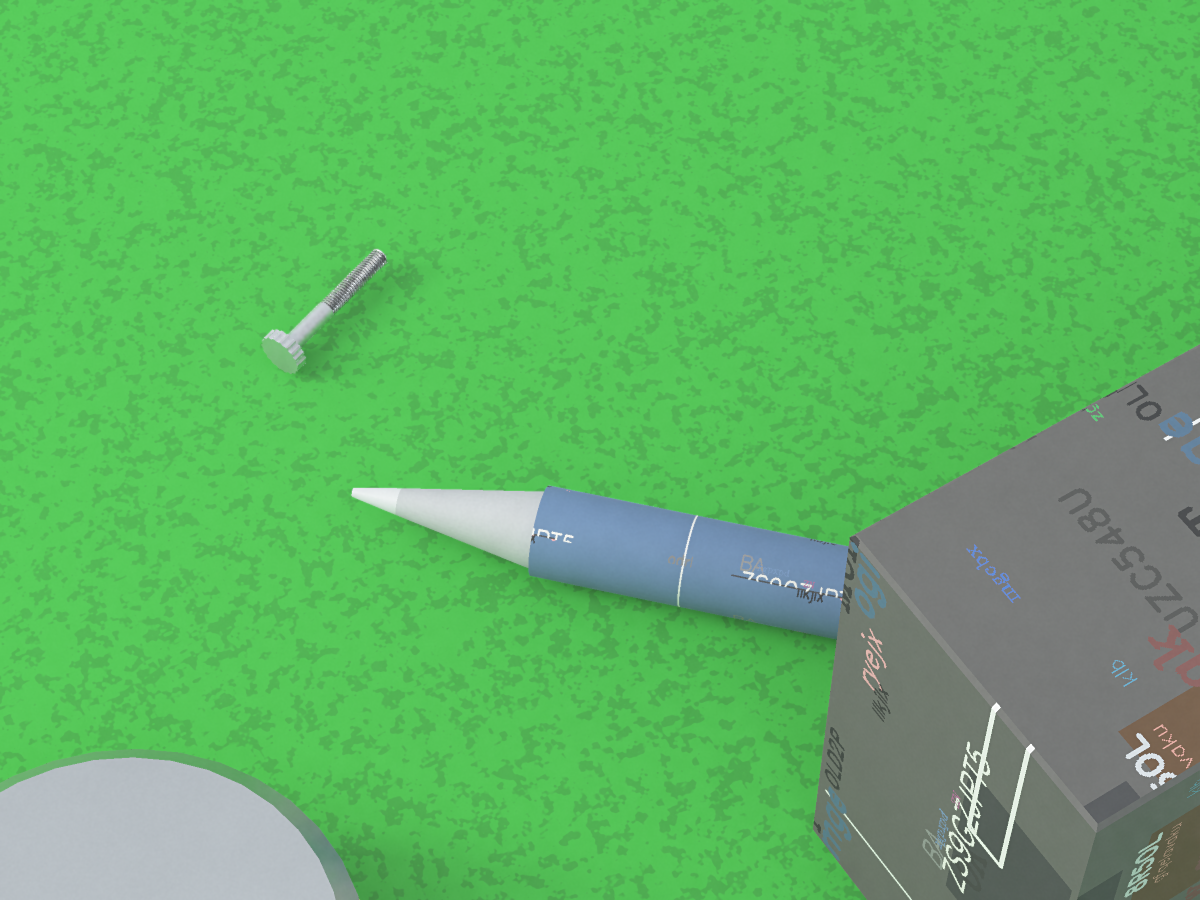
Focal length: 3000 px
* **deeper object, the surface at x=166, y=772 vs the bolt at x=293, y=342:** the bolt at x=293, y=342
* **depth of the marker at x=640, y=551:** 0.57 m
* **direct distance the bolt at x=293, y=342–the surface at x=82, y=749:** 0.10 m
